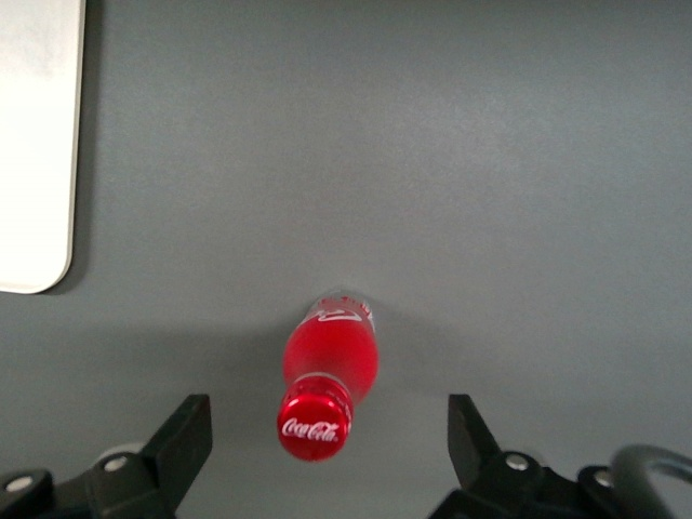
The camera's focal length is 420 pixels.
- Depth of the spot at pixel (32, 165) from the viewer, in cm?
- Somewhere near 32.4 centimeters.
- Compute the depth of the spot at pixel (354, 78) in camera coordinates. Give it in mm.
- Approximately 322 millimeters.
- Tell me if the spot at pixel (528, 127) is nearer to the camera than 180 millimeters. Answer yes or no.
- No.
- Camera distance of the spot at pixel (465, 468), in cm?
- The camera is 11.2 centimeters from the spot at pixel (465, 468).
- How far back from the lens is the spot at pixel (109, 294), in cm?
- The depth is 33.1 centimeters.
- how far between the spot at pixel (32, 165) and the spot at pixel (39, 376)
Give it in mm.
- Roughly 169 millimeters in a straight line.
